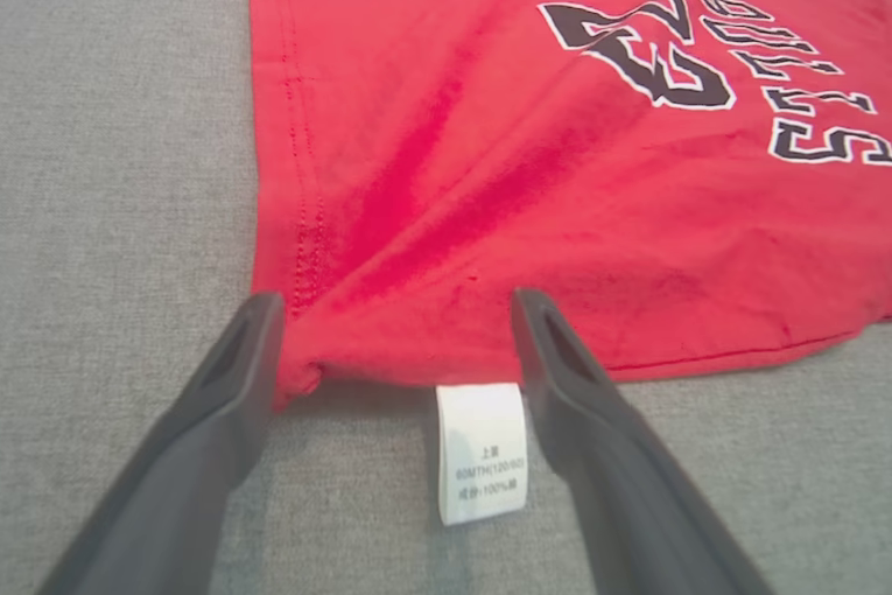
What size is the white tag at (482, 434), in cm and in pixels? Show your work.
Physical size ≈ 3.0 cm
Edge pixels: (482, 385), (483, 517)
Size in the image = sqrt((483 - 482)^2 + (517 - 385)^2) = 132 px
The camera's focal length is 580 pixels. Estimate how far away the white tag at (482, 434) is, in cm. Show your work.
Depth = focal length * physical size / size in the image = 580 * 3.0 / 132 = 13.2 cm
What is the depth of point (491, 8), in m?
0.264
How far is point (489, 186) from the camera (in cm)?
17.3
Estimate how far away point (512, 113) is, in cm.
22.0
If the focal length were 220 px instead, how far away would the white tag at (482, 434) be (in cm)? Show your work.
Depth = focal length * physical size / size in the image = 220 * 3.0 / 132 = 5.0 cm
